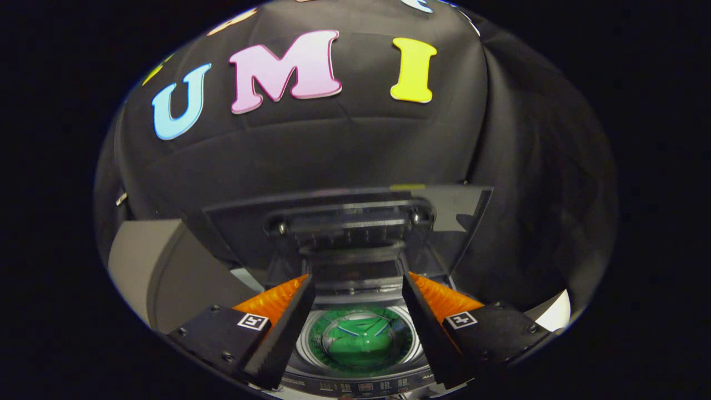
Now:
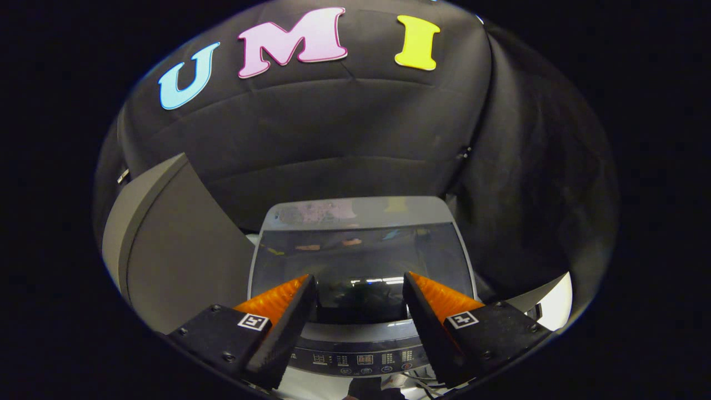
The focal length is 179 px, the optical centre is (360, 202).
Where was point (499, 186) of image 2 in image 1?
[496, 218]
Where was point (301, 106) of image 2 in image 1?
[296, 148]
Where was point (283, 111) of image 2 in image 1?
[277, 152]
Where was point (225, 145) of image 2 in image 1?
[222, 183]
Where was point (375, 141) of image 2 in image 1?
[371, 182]
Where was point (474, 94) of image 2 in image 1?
[470, 124]
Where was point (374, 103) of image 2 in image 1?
[370, 143]
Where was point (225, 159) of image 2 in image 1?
[222, 196]
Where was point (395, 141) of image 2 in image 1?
[391, 182]
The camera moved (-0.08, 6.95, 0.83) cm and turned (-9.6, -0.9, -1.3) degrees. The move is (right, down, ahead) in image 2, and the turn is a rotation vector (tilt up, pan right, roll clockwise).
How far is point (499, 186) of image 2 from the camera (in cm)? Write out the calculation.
Same point in image 1: (496, 218)
Lens distortion: too large to triangulate
Depth by eye: about 61.0 cm
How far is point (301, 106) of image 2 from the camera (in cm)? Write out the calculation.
Same point in image 1: (296, 148)
Lens distortion: too large to triangulate
Depth by eye: about 49.6 cm
